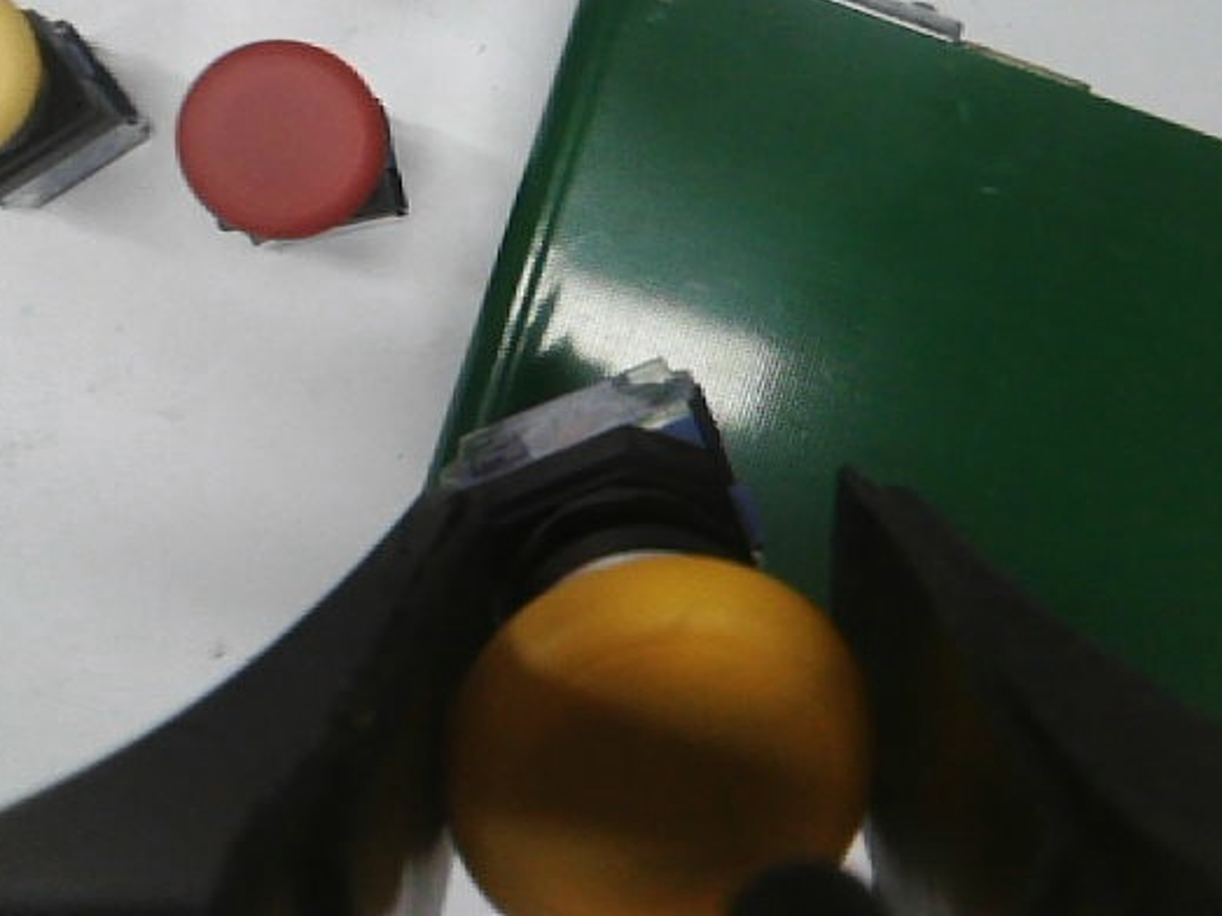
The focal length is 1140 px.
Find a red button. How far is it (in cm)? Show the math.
Location: (286, 139)
Edge pixels: (209, 68), (355, 213)
Apparent size = √((355 − 209)² + (213 − 68)²) = 206 px
Actual size ≈ 3.8 cm
Distance = focal length × actual size / apparent size = 1140 × 3.8 / 206 = 21.0 cm
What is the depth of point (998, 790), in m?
0.080
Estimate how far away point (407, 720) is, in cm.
9.0
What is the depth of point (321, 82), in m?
0.221
